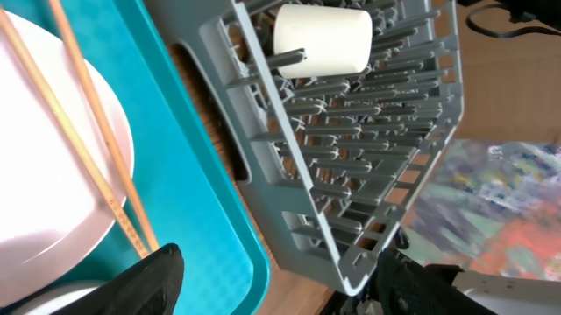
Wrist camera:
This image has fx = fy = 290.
Would the grey dish rack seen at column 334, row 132 remain out ahead of the end effector after it moves 11 cm forward? Answer yes or no.
Answer: Yes.
Would the teal tray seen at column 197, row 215 remain out ahead of the end effector after it moves 30 cm forward? Answer yes or no.
Answer: No.
Would the small white cup remain out ahead of the end effector after it moves 9 cm forward? Answer yes or no.
Answer: Yes.
Would the plate seen at column 57, row 220 remain out ahead of the end effector after it moves 7 cm forward? Answer yes or no.
Answer: Yes.
How much left-right adjustment before the fingers are lined up with the teal tray, in cm? Roughly is fine. Count right as positive.
Answer: -8
Move the end effector until it points at the small white cup — how far in each direction, sideways and vertical, in cm? Roughly is fine. Count right and up as positive.
Answer: [+5, +6]
need to line the fingers up with the grey dish rack, which way, left or right?
Answer: right
